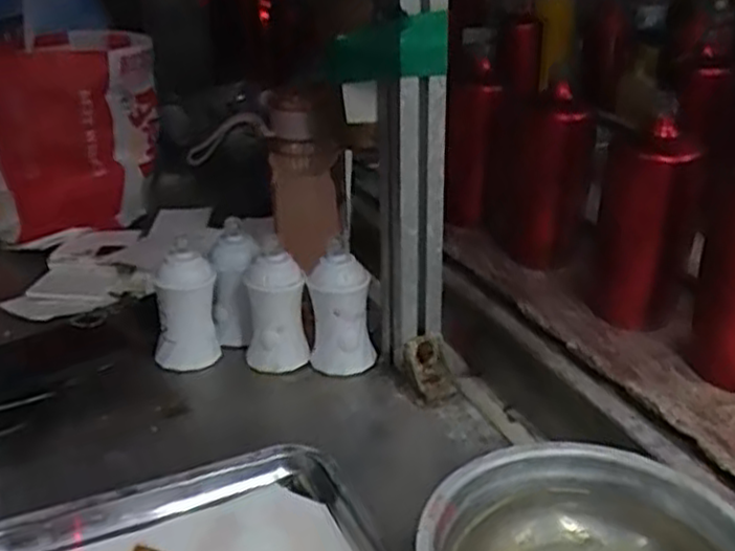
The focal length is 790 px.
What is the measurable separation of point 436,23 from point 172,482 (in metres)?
0.384

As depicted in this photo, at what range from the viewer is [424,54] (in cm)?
59.3

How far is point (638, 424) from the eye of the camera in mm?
584

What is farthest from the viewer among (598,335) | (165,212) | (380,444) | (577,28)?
(577,28)

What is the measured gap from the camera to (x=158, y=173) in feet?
3.572

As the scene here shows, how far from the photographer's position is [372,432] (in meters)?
0.648

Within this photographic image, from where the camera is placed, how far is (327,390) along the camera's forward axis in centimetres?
70.1

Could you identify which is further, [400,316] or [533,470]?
[400,316]

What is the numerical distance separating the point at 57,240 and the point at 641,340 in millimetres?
662

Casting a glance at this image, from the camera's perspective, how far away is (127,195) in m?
1.007

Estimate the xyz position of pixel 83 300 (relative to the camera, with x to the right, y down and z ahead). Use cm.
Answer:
(-29.6, 2.6, 81.9)

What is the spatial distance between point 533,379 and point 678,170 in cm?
22.4

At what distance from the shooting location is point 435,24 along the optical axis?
589 millimetres

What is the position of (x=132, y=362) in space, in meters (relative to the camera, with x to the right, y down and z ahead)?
(-0.206, 0.077, 0.689)

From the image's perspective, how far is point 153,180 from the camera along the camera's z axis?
1.073 metres

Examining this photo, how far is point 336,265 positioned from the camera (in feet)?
2.271

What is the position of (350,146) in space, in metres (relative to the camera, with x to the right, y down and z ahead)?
(-0.017, -0.124, 0.754)

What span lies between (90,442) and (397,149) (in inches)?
13.43

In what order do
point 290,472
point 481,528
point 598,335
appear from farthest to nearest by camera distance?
point 598,335, point 290,472, point 481,528

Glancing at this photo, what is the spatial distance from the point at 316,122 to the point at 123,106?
1.365 ft

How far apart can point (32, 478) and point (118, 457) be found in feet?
0.210

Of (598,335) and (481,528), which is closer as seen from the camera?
(481,528)

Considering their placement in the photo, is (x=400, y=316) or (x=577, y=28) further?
(x=577, y=28)
